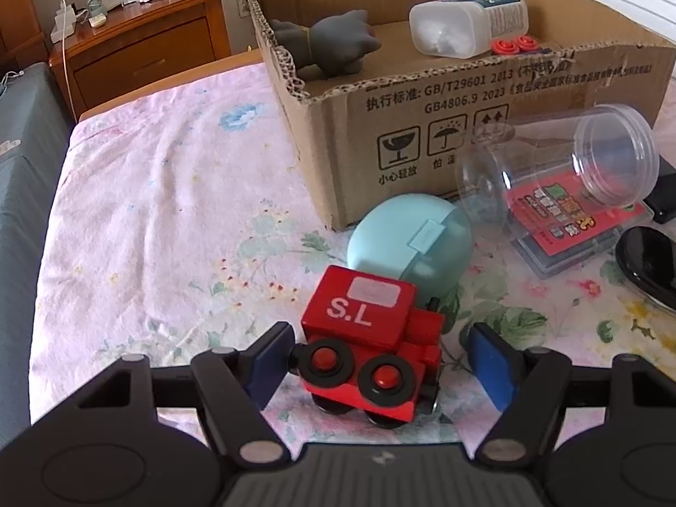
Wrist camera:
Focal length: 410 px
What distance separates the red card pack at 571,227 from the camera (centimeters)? roughly 19.0 cm
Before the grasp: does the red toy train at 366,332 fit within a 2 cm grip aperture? no
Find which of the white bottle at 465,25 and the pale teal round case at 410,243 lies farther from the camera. the white bottle
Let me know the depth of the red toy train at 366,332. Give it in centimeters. roughly 13.5 cm
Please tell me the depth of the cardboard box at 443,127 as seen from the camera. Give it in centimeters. roughly 17.9 cm
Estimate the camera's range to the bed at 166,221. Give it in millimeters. roughly 213 mm
